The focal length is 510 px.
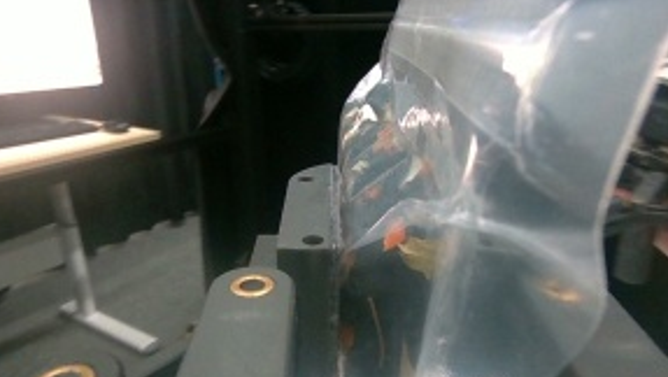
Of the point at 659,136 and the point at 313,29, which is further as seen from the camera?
the point at 313,29

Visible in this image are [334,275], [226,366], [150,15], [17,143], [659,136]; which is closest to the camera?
[226,366]

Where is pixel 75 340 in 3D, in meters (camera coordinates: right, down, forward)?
(-0.910, 0.538, 1.758)

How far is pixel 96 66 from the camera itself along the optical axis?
1.761 metres

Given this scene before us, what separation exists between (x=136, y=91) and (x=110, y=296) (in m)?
0.974

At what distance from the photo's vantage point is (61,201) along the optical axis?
1.703 m

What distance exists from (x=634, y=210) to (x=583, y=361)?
0.936ft

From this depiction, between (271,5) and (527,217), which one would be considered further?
(271,5)

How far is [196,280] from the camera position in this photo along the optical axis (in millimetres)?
2123

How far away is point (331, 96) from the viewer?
5.007 feet

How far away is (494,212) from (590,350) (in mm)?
22

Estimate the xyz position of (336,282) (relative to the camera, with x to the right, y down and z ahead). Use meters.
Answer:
(0.000, 0.016, 0.087)

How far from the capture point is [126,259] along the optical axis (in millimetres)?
2321

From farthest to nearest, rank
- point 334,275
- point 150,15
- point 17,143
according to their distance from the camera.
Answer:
point 150,15 → point 17,143 → point 334,275

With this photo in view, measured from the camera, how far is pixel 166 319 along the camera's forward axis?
182.4 centimetres

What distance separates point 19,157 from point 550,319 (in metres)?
1.445

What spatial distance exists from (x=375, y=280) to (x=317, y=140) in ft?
4.873

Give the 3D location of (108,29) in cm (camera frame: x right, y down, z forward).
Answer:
(-97.9, -68.9, 225.9)

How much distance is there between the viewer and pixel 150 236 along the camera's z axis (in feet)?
8.518

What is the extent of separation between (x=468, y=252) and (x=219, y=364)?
34 millimetres

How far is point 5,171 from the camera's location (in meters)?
1.134

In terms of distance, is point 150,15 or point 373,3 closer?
point 373,3

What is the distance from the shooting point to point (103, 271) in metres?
2.220
